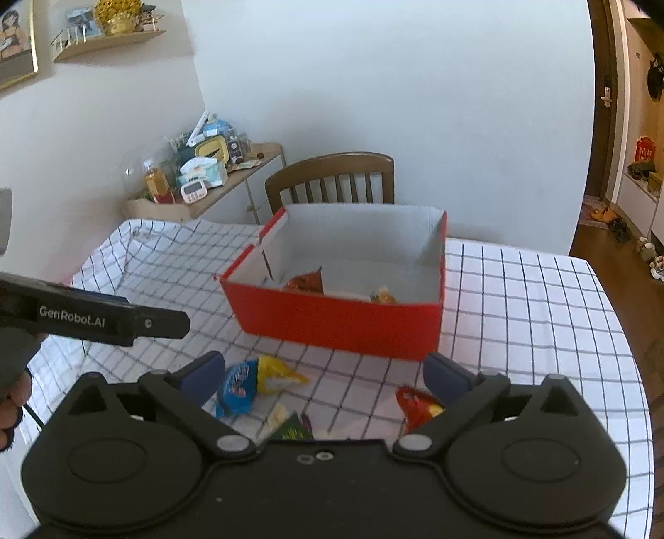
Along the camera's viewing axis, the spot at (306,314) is 37 cm out.
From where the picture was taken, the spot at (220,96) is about 113 cm away.
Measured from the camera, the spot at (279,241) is 52 cm away.
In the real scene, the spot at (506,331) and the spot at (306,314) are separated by 28 cm, point to point.
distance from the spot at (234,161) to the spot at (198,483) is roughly 128 cm
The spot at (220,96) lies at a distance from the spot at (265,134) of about 29 cm.
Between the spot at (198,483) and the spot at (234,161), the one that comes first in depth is the spot at (198,483).
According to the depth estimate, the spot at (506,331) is 38 cm from the camera.
